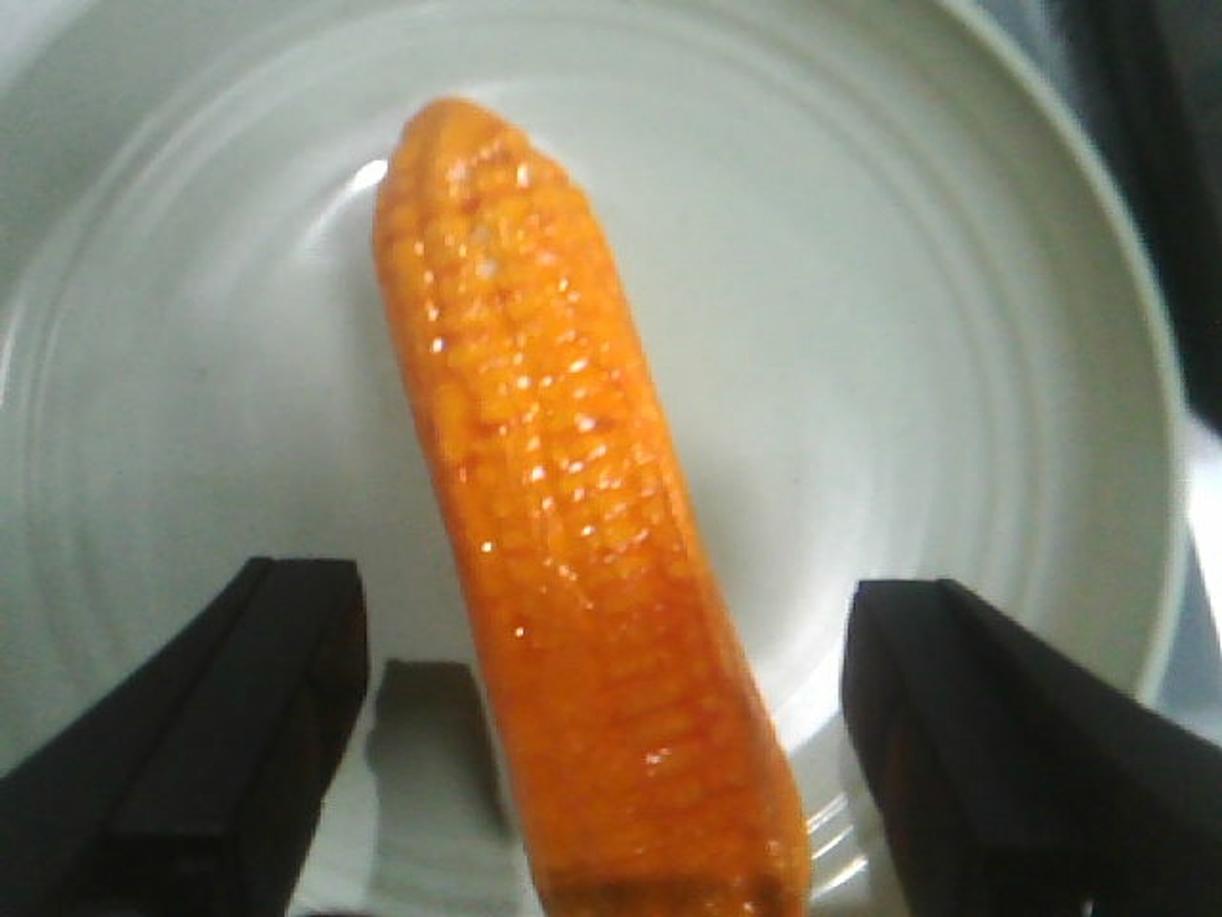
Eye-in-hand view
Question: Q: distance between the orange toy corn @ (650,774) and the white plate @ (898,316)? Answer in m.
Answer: Approximately 0.092 m

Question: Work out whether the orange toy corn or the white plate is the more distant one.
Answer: The white plate

